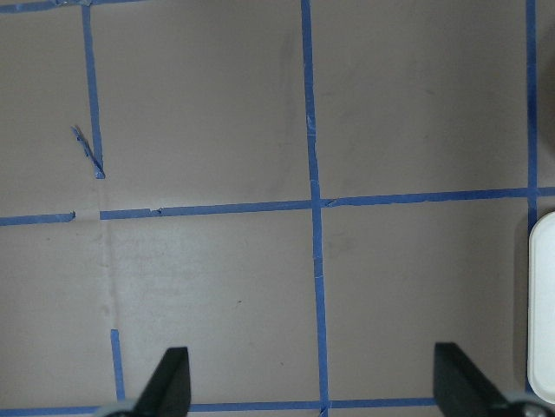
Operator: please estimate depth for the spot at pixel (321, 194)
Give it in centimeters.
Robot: roughly 45.5 cm
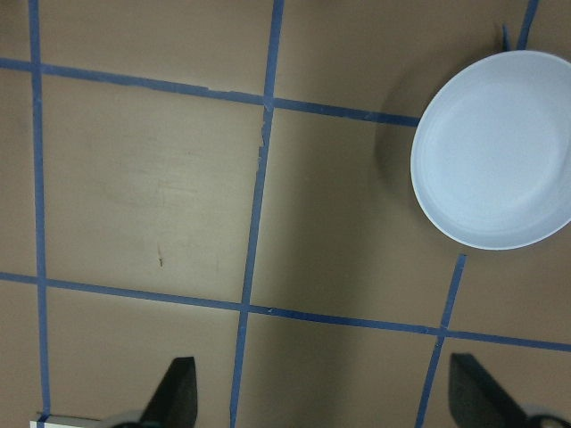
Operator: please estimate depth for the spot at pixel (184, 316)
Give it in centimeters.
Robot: roughly 50.1 cm
